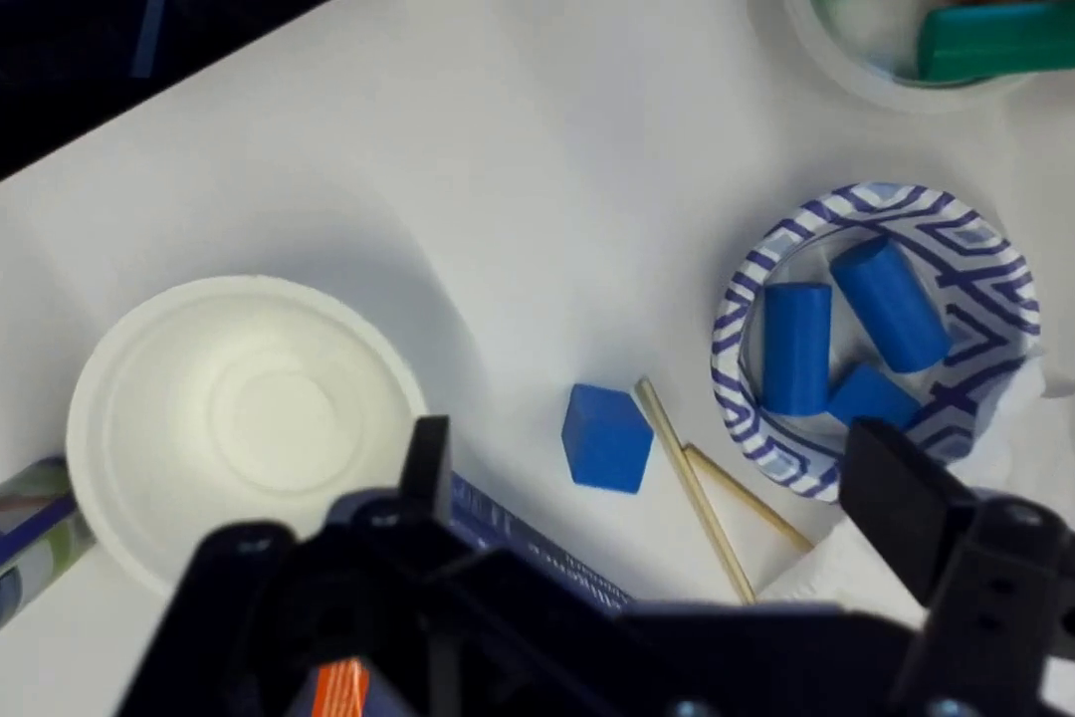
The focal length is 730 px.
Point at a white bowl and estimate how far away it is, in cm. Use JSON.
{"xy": [151, 388], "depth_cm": 33.6}
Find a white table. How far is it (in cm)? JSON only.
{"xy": [520, 178], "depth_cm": 34.7}
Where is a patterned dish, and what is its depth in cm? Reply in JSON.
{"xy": [729, 350], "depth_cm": 33.6}
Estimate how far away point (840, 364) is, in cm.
37.4
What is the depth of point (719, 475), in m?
0.38
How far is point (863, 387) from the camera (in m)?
0.36
